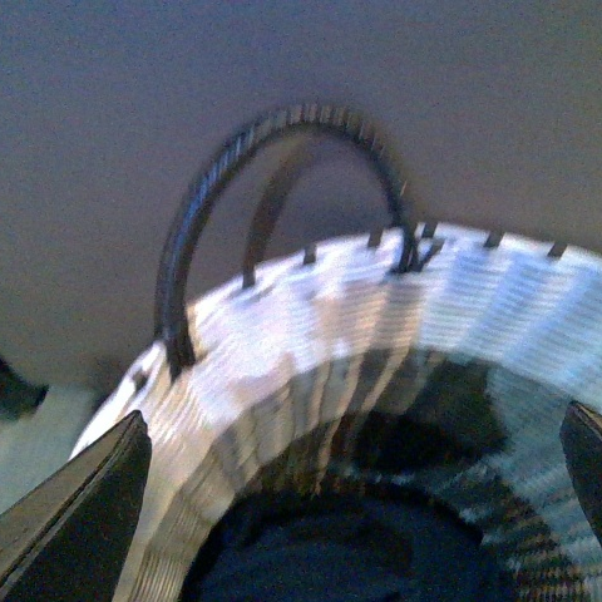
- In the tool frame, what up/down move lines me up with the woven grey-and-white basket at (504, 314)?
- Shift 3.4 inches down.
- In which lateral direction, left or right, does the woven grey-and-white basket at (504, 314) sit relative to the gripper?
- I'd say right.
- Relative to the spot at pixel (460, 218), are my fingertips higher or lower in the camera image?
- In the camera image, the fingertips appear lower than the spot at pixel (460, 218).
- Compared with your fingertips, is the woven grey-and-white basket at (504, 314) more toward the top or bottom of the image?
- The woven grey-and-white basket at (504, 314) is nearer the top of the image than the fingertips.
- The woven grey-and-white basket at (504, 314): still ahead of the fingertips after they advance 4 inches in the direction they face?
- Yes
